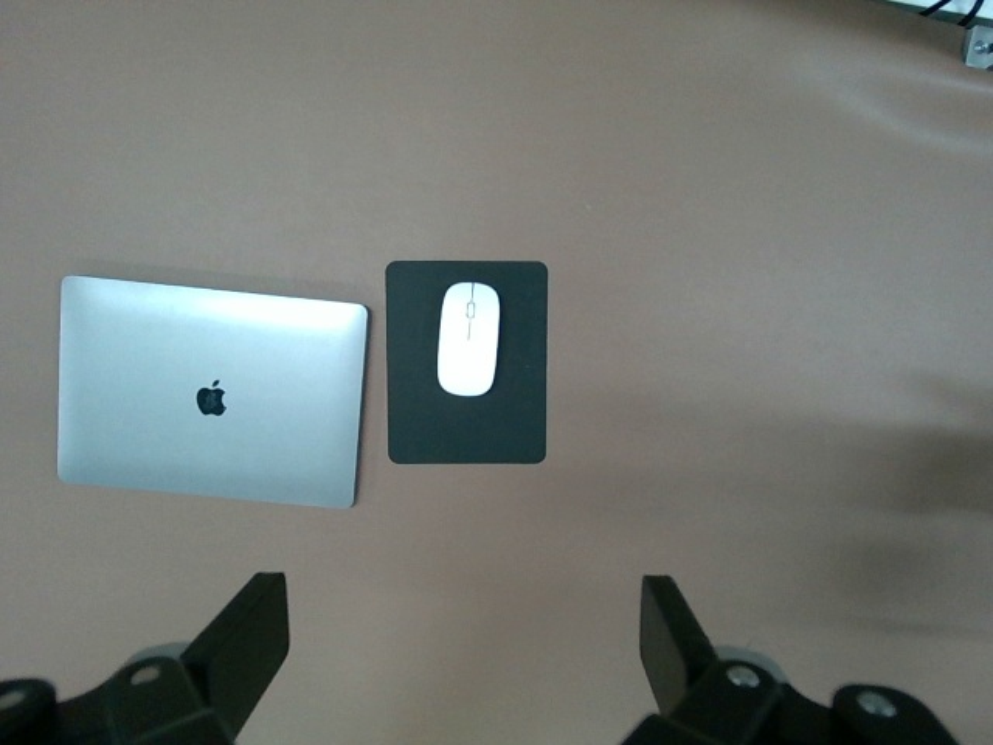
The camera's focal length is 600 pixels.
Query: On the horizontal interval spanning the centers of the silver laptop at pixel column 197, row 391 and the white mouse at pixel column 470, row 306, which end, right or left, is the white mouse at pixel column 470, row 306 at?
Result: right
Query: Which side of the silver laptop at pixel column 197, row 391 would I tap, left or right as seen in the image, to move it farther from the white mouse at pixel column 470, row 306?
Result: right
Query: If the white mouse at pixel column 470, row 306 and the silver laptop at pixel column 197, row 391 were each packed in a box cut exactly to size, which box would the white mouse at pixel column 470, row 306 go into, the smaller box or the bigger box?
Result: the smaller box
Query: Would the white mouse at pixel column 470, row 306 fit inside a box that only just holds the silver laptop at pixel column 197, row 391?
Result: yes
